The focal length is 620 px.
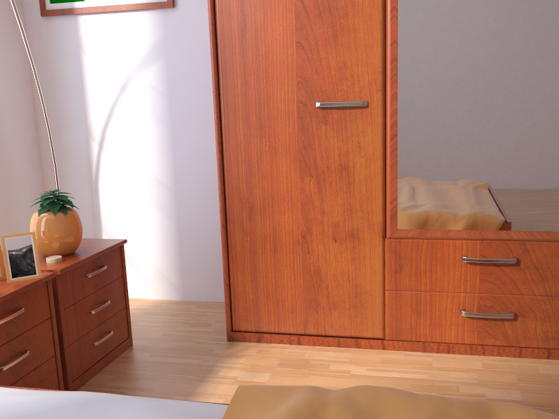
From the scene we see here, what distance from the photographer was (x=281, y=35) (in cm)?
218

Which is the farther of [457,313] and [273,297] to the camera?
[273,297]

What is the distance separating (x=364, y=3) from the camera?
2.09 meters

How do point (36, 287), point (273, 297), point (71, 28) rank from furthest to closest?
1. point (71, 28)
2. point (273, 297)
3. point (36, 287)

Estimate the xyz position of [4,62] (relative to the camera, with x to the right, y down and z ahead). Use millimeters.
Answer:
(-1205, -643, 2774)

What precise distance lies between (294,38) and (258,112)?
288 mm

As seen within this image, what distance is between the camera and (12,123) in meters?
2.82

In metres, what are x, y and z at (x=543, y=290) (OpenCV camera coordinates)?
(0.92, 0.28, 2.12)

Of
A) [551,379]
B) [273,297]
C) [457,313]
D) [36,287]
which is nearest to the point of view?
[36,287]

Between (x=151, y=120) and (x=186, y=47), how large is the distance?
14.3 inches

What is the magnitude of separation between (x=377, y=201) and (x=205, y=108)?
0.98 metres

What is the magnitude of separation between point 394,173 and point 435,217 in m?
0.21

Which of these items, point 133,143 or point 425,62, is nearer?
point 425,62

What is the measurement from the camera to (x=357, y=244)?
224 cm

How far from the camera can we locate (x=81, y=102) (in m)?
2.92

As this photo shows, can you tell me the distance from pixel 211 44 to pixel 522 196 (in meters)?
1.20

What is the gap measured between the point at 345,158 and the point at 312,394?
1133 mm

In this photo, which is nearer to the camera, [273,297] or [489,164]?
[489,164]

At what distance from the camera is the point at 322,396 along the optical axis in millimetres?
1226

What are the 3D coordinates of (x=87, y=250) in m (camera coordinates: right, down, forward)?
(-0.68, 0.15, 2.20)

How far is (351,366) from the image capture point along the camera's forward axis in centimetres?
216

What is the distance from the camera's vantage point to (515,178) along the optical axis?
81.4 inches

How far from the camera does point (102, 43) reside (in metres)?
2.84
